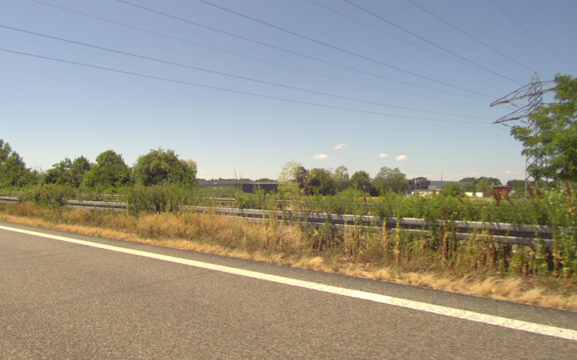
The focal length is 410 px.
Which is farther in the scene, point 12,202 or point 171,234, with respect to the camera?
point 12,202

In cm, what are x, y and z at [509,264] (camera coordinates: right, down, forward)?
(343, 129, 690)

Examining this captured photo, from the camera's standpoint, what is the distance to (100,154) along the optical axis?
186 feet

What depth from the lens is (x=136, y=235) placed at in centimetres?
1078

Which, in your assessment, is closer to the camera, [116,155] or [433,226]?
[433,226]

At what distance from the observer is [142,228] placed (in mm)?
10834

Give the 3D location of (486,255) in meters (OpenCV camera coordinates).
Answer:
(2.98, 1.11, 6.66)

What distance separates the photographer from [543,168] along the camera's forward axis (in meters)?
26.5

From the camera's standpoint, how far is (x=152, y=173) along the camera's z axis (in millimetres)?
46373

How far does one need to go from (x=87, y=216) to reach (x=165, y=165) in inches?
1308

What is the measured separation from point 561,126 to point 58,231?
26.6 meters

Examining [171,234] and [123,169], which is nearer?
[171,234]

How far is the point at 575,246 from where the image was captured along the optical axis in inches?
238

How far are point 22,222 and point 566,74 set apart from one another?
2756 cm

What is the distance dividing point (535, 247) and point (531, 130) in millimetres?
22819

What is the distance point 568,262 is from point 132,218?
410 inches

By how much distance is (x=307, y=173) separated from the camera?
9.49 m

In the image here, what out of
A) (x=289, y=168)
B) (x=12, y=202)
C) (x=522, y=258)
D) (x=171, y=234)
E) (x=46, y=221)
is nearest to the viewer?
(x=522, y=258)

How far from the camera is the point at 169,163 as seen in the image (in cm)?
4631

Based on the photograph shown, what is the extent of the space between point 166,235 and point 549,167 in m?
23.4

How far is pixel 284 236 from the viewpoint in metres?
8.30

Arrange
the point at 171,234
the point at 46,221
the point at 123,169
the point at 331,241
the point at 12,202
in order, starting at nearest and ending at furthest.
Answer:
the point at 331,241 < the point at 171,234 < the point at 46,221 < the point at 12,202 < the point at 123,169

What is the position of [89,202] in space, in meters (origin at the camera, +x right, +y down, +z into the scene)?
(-7.15, 0.80, 13.99)
